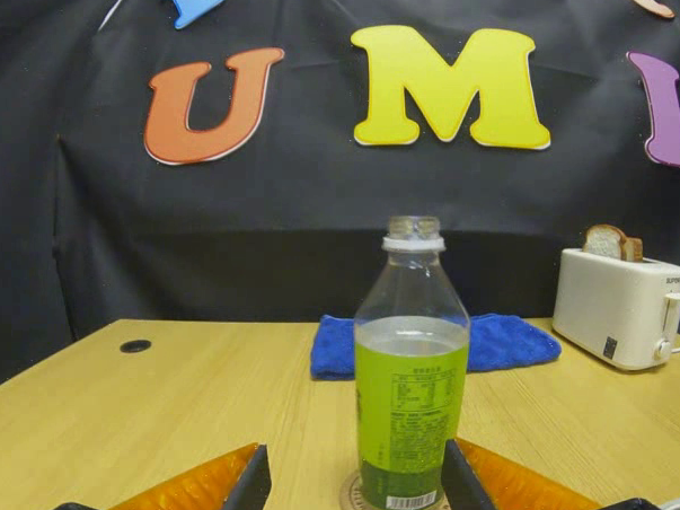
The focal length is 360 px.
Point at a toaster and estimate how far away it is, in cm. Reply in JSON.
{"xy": [617, 295], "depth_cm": 34.8}
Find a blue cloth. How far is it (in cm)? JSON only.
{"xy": [512, 343], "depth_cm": 41.9}
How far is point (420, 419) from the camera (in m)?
0.153
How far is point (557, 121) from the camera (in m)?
0.457
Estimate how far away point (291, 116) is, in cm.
50.8
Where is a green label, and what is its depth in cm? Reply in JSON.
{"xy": [406, 385], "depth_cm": 15.0}
